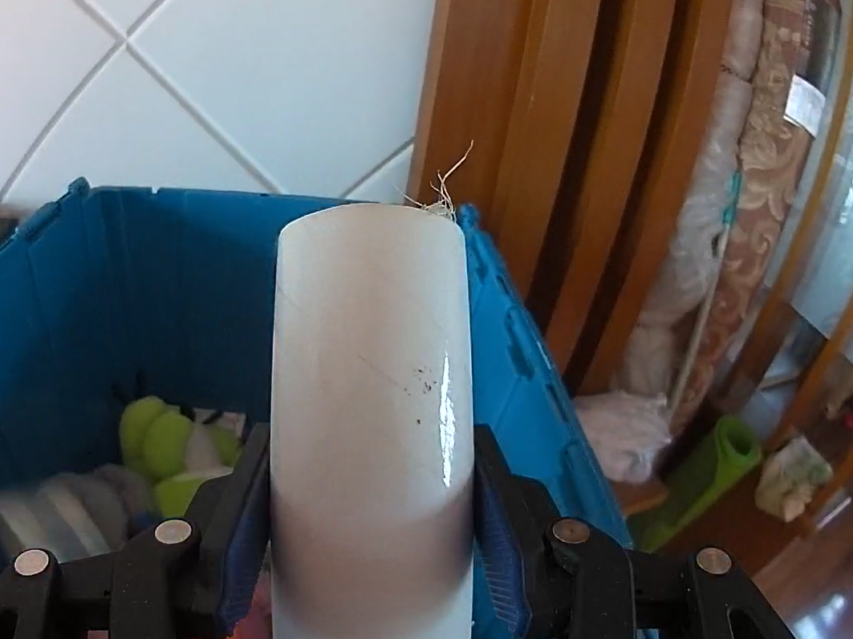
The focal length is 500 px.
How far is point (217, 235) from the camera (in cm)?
46.4
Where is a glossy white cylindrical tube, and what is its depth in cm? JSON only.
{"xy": [371, 366], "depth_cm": 9.4}
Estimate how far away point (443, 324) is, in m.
0.101
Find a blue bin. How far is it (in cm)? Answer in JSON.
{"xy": [116, 297], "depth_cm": 47.7}
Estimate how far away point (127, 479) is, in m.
0.352
